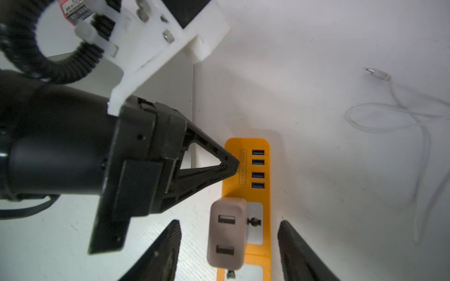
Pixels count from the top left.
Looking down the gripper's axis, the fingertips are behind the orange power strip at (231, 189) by 0.063 m.
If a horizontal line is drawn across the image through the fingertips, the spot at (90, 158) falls above it.
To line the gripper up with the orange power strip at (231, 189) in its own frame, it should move 0.006 m to the right and 0.029 m down.
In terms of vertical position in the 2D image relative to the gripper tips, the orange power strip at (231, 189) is further up.
